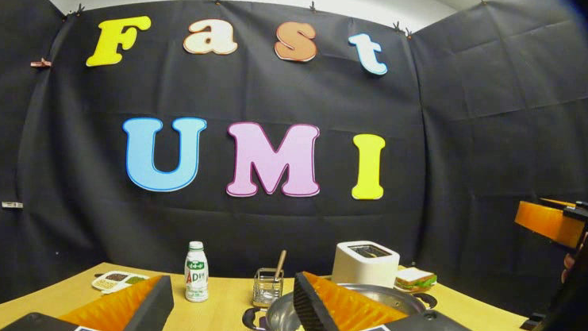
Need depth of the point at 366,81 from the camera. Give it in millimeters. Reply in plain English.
About 1077 millimetres from the camera.
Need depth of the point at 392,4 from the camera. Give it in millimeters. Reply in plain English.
About 1268 millimetres from the camera.
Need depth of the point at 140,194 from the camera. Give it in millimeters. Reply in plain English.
About 814 millimetres from the camera.
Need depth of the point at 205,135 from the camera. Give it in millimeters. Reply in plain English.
About 903 millimetres from the camera.
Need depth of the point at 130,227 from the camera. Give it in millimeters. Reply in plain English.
About 789 millimetres from the camera.
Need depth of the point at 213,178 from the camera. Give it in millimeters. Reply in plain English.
About 900 millimetres from the camera.
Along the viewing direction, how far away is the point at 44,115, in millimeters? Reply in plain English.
Close to 677 millimetres.
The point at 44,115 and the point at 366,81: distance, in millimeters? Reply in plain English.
That's roughly 1462 millimetres.
